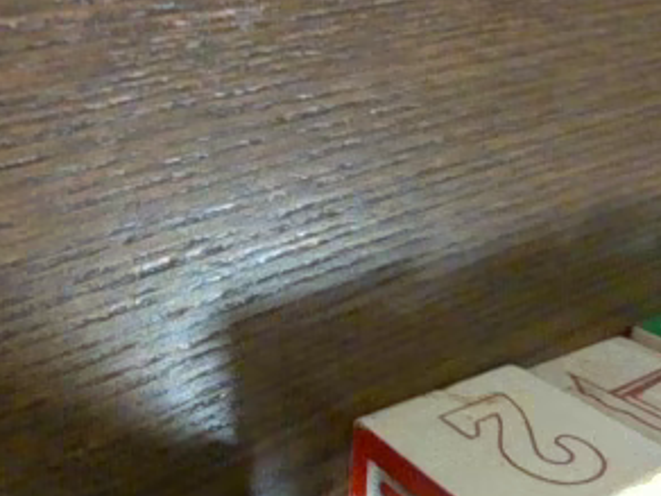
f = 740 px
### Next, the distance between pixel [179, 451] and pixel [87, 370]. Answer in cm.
Approx. 1.7 centimeters.

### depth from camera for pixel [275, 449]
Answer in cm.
Approx. 9.4 centimeters.

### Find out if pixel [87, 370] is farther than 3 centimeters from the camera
Yes.

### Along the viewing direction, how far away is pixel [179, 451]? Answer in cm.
Approx. 8.5 centimeters.

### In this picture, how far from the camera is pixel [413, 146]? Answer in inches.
Approx. 3.6 inches.

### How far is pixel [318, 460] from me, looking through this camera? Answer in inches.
Approx. 3.9 inches.

